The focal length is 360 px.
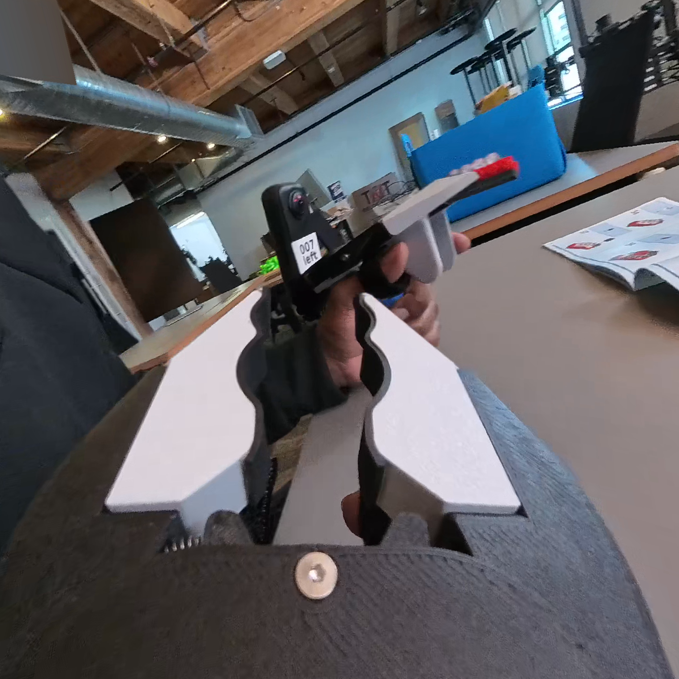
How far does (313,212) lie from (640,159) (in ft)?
3.305

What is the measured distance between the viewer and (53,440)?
20.6 centimetres

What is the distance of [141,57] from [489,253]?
4.808m

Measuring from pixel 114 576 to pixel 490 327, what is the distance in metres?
0.354

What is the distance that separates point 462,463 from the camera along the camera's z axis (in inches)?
2.89

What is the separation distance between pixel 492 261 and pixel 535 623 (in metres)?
0.526

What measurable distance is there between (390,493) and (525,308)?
337 mm

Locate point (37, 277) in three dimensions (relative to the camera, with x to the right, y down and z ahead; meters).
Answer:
(-0.223, -0.046, 0.251)

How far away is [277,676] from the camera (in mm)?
43

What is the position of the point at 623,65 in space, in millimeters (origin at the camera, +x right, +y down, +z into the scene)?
(872, -847, 1142)

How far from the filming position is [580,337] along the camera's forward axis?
28.4 cm

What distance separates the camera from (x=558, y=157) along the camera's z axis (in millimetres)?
1077

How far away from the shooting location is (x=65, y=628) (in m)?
0.044

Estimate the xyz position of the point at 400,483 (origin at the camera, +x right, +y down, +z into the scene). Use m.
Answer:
(0.011, 0.027, 0.070)

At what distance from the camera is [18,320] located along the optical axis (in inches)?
8.65

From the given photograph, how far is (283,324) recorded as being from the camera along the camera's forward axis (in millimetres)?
2706

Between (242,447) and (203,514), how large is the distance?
1.3 cm

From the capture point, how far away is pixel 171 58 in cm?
394.7
